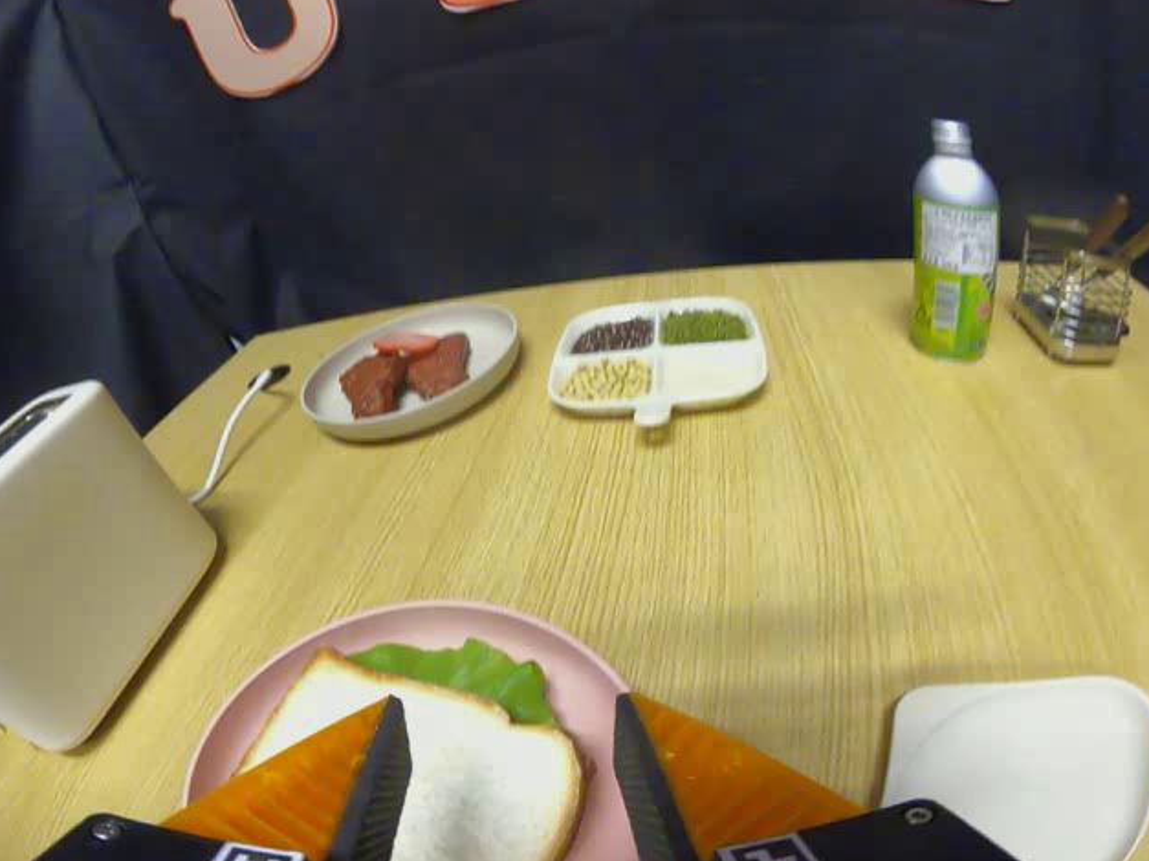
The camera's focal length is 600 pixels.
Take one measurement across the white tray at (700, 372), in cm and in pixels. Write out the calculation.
Actual size ≈ 16.0 cm
Opposite edges: (549, 373), (764, 352)
Size in the image = √((764 − 549)² + (373 − 352)²) = 216 px
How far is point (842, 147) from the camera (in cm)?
49.1
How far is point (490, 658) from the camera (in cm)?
24.3
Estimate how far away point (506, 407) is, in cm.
45.0
